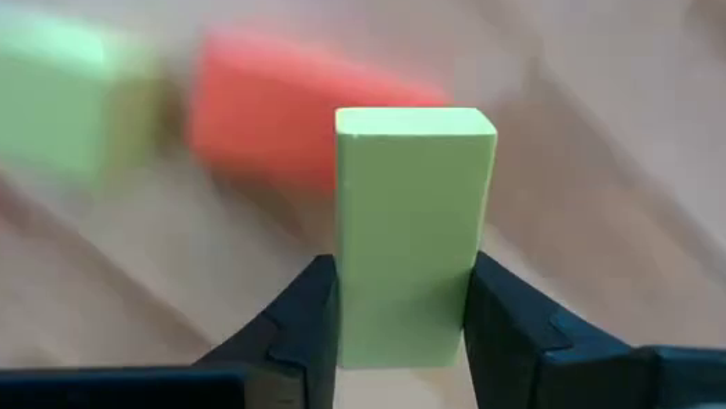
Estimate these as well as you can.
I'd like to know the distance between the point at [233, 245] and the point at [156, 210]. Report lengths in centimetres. Approximately 2.5 centimetres
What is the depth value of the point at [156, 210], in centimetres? Approximately 13.4 centimetres
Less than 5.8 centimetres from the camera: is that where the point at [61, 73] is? No
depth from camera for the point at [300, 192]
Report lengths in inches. Approximately 5.2 inches
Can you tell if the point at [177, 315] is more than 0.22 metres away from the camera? No
